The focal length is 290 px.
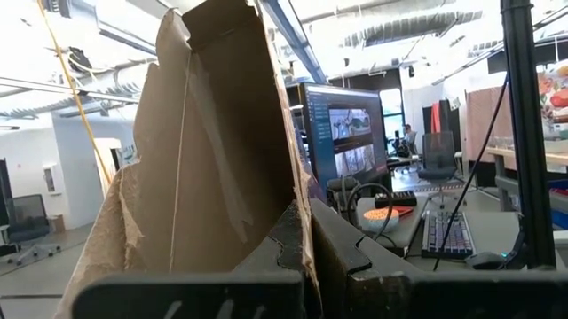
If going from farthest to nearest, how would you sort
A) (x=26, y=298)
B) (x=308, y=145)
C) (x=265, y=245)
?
(x=26, y=298)
(x=308, y=145)
(x=265, y=245)

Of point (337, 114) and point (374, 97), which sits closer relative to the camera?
point (337, 114)

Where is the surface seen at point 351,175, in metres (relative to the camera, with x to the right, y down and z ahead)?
(0.248, 0.051, 1.096)

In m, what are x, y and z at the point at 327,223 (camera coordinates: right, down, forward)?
(0.011, 0.017, 0.080)

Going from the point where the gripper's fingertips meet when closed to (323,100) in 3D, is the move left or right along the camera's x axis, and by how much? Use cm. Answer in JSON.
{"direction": "right", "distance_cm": 11.2}

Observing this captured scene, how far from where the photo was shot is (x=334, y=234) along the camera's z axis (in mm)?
74

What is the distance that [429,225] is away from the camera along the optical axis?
3.432ft

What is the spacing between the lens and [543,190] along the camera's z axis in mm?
510

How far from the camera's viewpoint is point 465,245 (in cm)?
86.5

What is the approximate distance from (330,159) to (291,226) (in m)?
0.91

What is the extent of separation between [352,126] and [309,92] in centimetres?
30.1

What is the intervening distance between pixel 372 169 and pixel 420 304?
1.26 meters

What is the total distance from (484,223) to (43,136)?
6.16 meters

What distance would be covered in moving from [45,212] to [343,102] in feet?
18.77

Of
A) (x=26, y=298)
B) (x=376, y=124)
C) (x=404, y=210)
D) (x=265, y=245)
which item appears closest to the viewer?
(x=265, y=245)

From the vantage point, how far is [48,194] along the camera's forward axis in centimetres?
481.6

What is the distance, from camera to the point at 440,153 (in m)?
3.52

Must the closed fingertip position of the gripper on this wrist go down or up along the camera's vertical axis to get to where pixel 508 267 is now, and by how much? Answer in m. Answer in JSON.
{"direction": "down", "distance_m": 0.204}

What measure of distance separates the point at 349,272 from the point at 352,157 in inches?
42.06

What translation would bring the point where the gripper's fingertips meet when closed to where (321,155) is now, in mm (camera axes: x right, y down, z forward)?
(103, -41, 817)

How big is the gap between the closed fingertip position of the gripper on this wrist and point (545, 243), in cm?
63.7

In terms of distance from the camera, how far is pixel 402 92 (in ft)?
15.11

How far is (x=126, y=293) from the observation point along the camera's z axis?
0.115 ft

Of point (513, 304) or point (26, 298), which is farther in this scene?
point (26, 298)

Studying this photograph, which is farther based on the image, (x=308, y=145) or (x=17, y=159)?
(x=17, y=159)

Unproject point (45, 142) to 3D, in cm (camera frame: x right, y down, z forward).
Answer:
(-408.2, -34.3, 482.9)

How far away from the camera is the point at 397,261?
2.38 inches
